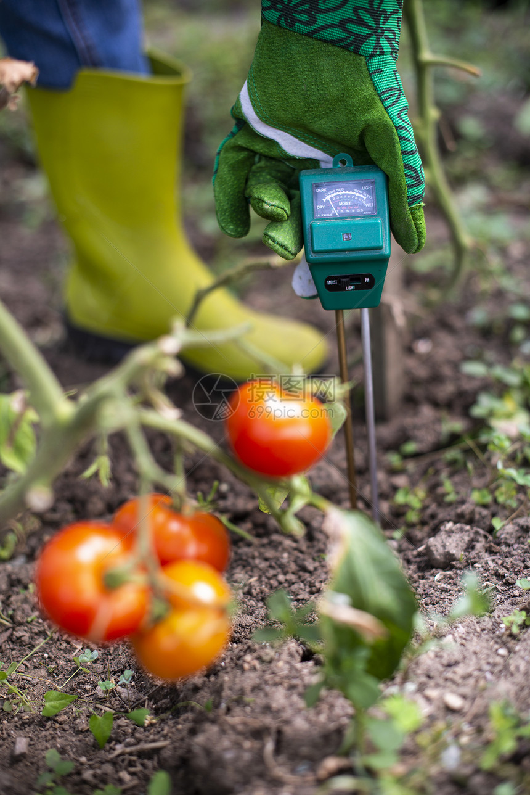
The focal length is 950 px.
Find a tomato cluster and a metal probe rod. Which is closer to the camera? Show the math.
Tomato cluster: at (132, 599), depth ≈ 40.5 cm
Metal probe rod: at (370, 412), depth ≈ 60.7 cm
Depths: 40.5 < 60.7
Closer: tomato cluster
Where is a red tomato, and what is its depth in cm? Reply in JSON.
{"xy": [187, 622], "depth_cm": 40.6}
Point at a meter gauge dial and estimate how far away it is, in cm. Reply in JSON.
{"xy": [344, 198], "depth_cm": 52.3}
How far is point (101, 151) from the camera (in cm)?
73.3
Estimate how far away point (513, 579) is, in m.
0.554
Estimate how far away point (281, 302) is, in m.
0.966
